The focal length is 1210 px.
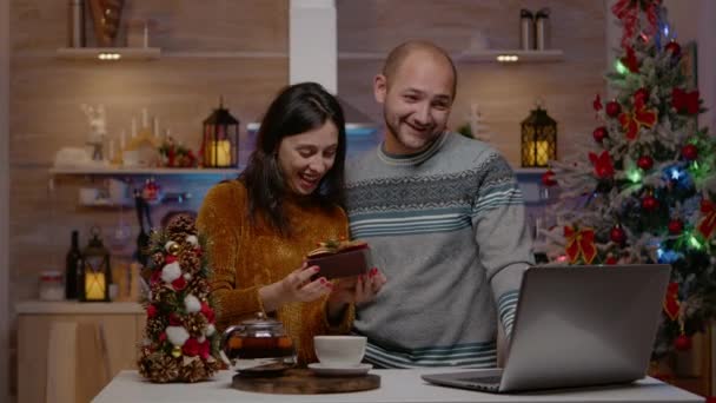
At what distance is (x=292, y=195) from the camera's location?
284 cm

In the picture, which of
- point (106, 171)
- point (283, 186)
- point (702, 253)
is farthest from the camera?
point (106, 171)

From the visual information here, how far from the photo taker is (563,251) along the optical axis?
214 inches

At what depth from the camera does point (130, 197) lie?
645 cm

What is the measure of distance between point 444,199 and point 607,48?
13.6 feet

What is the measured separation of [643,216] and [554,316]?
11.0 feet

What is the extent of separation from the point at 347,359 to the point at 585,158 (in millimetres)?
3464

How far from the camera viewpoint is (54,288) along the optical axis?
616 centimetres

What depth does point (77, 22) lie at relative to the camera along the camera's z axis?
249 inches

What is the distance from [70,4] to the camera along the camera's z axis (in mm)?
6320

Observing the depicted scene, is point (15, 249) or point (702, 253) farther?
point (15, 249)

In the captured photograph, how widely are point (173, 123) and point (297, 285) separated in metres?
4.15

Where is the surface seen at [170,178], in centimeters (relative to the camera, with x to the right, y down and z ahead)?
(-101, -12, 648)

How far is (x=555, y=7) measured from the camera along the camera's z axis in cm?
662

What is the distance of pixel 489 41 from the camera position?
258 inches

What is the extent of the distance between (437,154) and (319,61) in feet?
9.52

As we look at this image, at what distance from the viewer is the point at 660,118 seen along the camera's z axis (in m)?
5.31

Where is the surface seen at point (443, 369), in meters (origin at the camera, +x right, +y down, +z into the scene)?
(0.18, 0.35, 2.51)

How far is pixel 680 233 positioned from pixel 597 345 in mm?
3082

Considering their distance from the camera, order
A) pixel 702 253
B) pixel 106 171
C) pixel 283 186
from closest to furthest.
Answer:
1. pixel 283 186
2. pixel 702 253
3. pixel 106 171

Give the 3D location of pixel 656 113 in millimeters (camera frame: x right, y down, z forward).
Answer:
(1301, -382, 5250)

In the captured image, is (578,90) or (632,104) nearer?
(632,104)

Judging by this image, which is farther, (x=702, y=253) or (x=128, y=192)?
(x=128, y=192)
